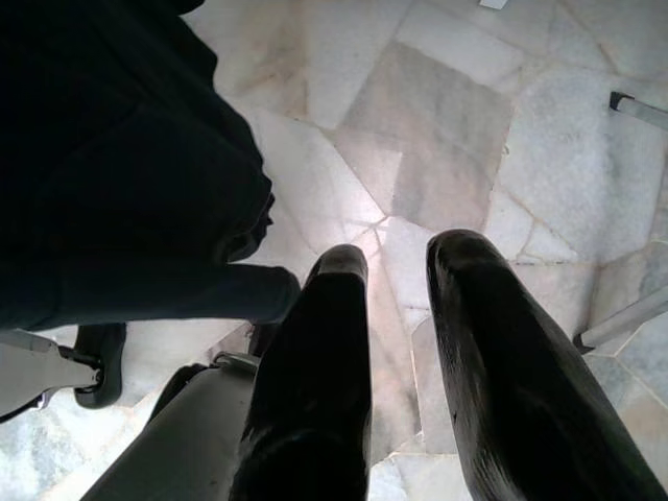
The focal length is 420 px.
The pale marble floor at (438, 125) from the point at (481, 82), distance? approx. 99 mm
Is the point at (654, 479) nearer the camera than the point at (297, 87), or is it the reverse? the point at (654, 479)
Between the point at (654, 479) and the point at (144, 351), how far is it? approx. 688 mm
